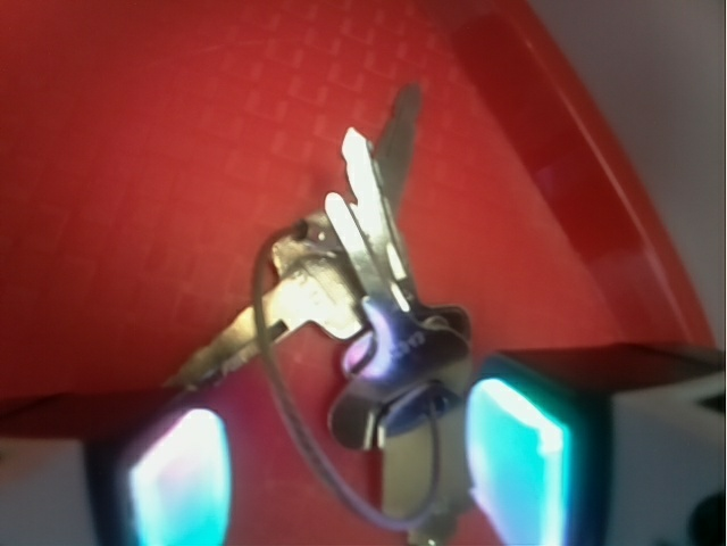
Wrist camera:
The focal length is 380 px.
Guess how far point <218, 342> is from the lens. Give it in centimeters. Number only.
7.2

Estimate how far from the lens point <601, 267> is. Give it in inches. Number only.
4.0

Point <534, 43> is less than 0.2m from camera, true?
Yes

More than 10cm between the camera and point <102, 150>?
No

